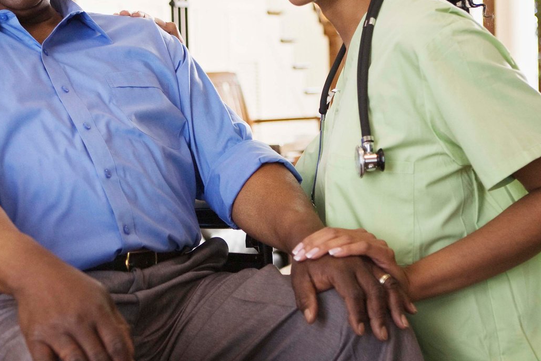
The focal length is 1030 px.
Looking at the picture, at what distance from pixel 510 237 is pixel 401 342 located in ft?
0.66

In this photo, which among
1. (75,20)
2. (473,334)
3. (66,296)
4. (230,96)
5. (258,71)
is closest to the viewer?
(66,296)

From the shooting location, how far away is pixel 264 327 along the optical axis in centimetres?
140

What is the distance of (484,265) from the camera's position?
1363 millimetres

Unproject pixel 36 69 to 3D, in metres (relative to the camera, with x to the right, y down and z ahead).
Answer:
(-0.37, -0.18, 1.61)

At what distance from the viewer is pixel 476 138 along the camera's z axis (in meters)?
1.34

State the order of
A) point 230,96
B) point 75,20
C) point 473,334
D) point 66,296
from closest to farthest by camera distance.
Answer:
1. point 66,296
2. point 473,334
3. point 75,20
4. point 230,96

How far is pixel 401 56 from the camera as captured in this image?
140 centimetres

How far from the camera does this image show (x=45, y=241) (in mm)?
1496

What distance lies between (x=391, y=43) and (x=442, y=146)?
16 centimetres

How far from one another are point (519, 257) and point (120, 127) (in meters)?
0.63

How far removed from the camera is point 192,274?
1541 millimetres

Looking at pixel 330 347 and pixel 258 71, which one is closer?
pixel 330 347

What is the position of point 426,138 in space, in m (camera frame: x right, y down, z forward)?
(0.21, -0.06, 1.41)

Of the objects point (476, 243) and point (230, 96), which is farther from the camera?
point (230, 96)

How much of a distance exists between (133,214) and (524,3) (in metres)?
4.34

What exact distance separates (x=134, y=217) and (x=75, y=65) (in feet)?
0.96

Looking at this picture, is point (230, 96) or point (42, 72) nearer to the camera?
point (42, 72)

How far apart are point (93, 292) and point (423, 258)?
456 millimetres

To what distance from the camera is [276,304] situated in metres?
1.41

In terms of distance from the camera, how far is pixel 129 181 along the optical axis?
1550mm

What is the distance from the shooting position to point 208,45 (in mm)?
6201

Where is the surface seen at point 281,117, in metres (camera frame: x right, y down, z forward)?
(0.08, -0.43, 6.96)
